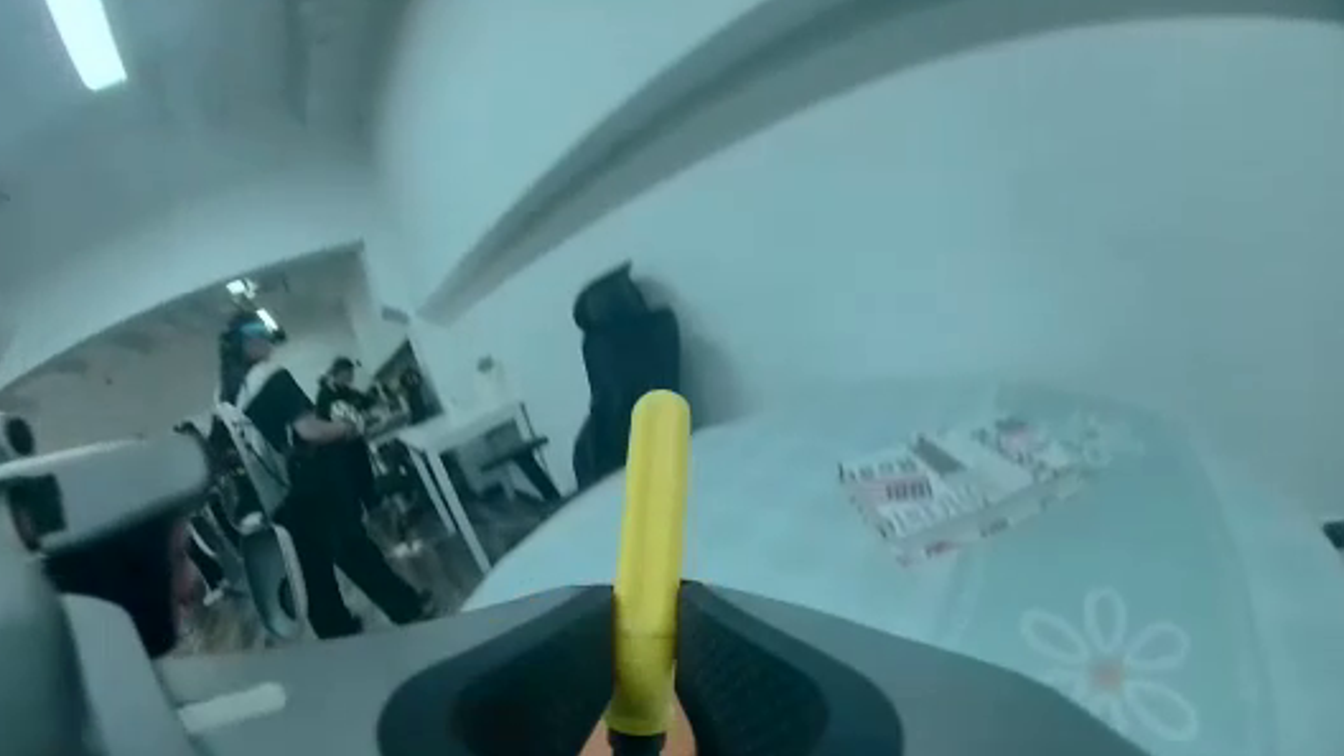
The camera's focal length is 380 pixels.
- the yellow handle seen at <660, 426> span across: 1.8cm
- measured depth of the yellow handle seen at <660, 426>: 11.5cm
